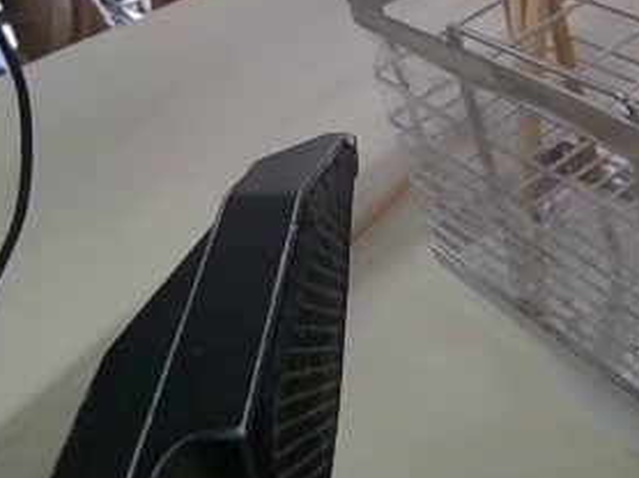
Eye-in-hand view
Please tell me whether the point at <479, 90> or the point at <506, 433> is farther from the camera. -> point at <506, 433>
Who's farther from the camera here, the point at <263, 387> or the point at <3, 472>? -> point at <3, 472>
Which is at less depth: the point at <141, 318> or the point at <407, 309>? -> point at <141, 318>
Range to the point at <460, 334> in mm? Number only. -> 368
